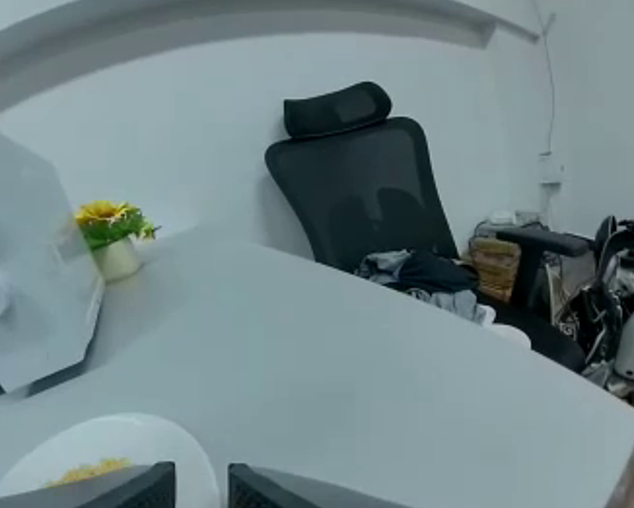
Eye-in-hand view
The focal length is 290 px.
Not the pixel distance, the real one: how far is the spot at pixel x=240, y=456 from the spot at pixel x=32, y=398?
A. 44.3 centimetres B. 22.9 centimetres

B

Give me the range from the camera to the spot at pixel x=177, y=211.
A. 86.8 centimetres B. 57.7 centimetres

A

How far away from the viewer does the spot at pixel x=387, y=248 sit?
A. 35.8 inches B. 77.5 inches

A

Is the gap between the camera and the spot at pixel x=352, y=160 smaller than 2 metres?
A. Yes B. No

A

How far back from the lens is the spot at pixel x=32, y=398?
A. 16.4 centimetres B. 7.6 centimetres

A

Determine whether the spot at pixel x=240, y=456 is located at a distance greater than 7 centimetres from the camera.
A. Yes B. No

A

